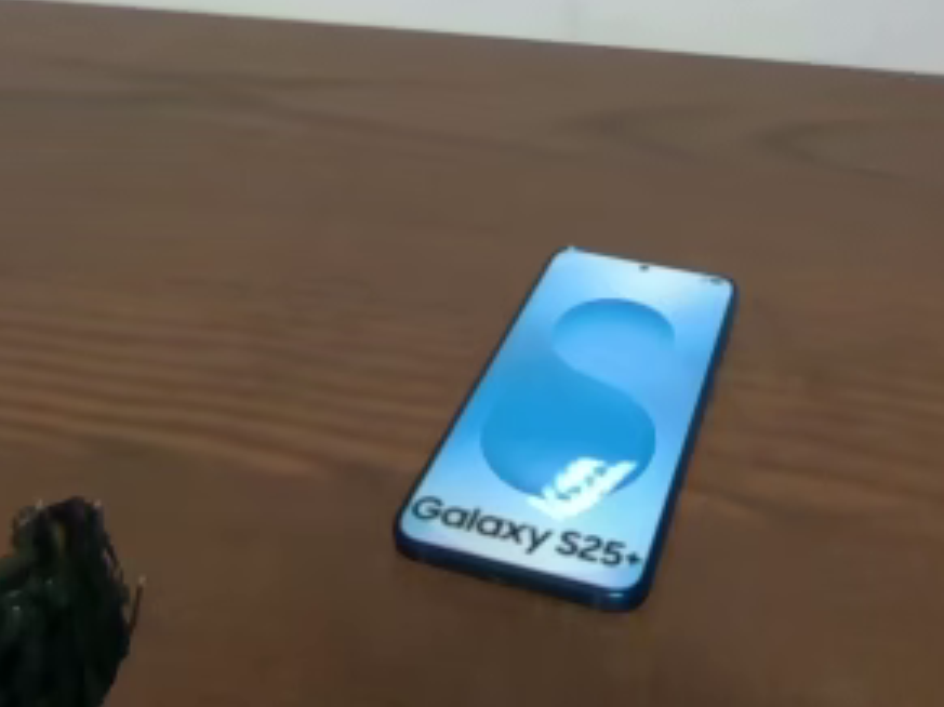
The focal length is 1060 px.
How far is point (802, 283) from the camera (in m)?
0.422
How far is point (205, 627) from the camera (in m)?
0.275
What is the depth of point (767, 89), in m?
0.574
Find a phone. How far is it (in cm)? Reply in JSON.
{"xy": [543, 497], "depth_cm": 30.9}
